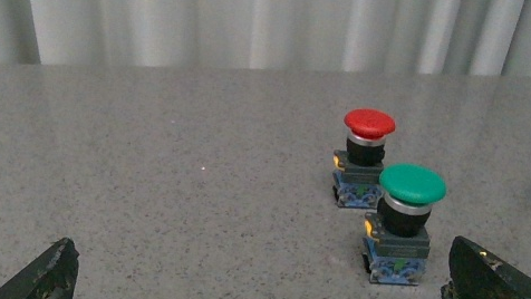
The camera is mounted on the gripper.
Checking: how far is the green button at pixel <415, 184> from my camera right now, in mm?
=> approx. 256 mm
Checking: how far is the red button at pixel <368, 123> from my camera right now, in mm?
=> approx. 340 mm
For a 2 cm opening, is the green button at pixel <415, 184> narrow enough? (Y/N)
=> N
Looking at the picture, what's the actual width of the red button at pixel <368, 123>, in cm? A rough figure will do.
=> approx. 4 cm
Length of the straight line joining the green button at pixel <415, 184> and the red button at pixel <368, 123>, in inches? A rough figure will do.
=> approx. 4 in
